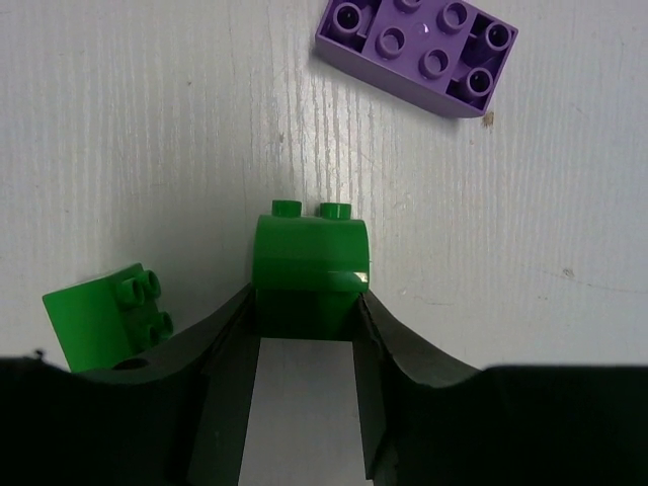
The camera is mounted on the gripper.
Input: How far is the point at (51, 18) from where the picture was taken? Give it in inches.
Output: 5.3 in.
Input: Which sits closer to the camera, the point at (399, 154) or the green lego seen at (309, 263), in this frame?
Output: The green lego seen at (309, 263).
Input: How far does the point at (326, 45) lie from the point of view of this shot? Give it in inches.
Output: 5.1 in.
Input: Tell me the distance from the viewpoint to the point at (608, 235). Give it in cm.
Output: 16.7 cm.
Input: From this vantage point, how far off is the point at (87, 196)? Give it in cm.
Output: 14.2 cm.
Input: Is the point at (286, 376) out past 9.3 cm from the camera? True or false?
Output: True.
